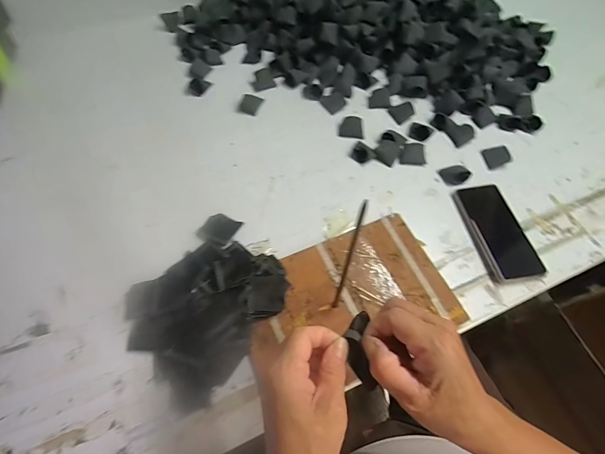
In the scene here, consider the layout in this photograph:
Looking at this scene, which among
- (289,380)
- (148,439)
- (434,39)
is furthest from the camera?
(434,39)

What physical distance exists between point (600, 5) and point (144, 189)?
1.328 meters

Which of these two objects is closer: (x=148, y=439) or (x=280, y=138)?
(x=148, y=439)

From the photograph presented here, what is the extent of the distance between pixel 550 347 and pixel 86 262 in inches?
40.43

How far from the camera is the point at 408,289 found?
455 millimetres

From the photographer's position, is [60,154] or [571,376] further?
[571,376]

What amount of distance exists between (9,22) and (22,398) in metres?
0.710

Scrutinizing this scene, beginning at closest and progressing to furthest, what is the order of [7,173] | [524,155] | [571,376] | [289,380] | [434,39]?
[289,380] → [7,173] → [524,155] → [434,39] → [571,376]

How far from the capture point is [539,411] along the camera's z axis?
935 millimetres

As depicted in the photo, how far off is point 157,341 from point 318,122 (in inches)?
17.46

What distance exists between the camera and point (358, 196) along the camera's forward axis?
539 mm

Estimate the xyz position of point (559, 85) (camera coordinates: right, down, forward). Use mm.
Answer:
(863, -477, 1135)

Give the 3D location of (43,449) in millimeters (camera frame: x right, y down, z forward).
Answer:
(-275, 237, 359)

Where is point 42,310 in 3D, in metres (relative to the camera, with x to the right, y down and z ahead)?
(-0.330, 0.106, 0.429)

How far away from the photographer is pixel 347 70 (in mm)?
675

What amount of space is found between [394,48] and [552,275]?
0.505m

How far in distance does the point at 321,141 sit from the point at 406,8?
33.6 centimetres

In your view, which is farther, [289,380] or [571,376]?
[571,376]

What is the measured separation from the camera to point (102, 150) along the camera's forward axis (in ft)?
1.842

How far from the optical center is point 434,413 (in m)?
0.228

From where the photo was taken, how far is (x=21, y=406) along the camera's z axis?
1.236 feet

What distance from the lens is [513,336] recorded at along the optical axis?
957 millimetres

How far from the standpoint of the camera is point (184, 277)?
1.476 feet
